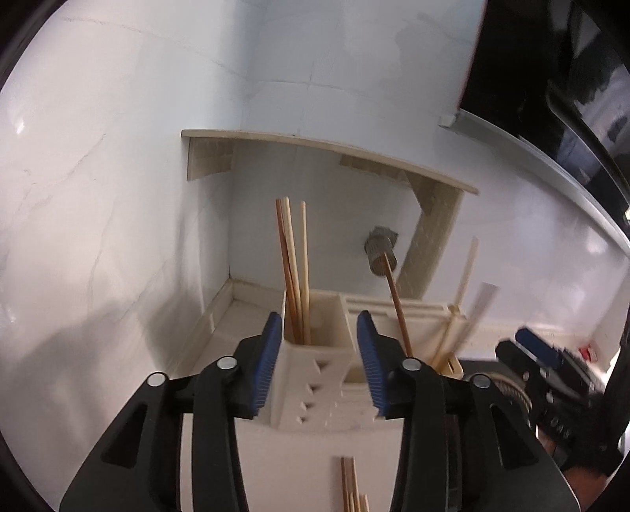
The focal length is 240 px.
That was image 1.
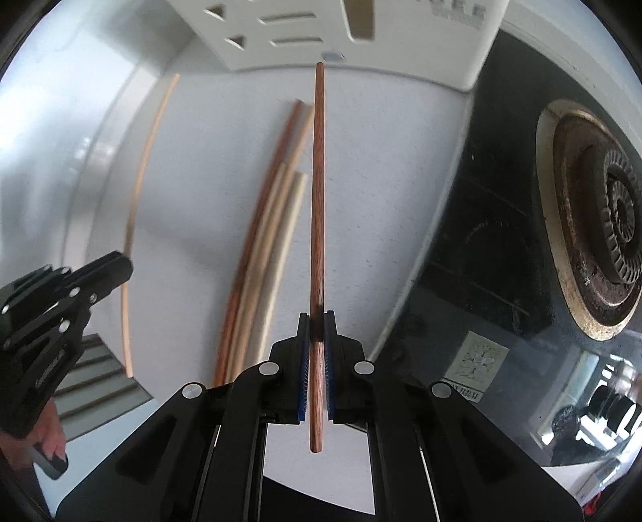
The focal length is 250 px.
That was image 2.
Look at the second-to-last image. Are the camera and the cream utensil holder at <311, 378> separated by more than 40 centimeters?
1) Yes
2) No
2

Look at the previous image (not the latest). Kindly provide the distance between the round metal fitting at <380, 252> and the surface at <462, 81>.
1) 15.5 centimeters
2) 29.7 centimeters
2

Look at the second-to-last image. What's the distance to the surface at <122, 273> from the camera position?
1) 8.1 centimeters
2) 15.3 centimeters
2

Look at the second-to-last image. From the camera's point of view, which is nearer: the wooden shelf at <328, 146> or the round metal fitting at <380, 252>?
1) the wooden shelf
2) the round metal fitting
1

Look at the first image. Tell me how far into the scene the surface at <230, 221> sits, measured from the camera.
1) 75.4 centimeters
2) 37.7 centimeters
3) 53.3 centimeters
2

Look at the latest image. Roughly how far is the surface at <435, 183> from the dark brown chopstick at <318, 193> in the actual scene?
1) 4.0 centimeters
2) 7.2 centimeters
2

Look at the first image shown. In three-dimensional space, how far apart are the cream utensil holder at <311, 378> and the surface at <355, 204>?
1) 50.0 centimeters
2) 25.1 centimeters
2

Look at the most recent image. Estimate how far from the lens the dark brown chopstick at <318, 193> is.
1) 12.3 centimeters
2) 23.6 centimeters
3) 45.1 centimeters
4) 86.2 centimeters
1

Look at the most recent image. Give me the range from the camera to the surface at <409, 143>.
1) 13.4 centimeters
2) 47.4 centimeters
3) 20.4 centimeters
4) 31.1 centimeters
1

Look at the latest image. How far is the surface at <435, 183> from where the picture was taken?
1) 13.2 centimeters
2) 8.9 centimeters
1

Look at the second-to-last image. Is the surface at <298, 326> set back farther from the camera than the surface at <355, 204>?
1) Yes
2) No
2

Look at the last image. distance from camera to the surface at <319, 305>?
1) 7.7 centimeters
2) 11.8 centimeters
2

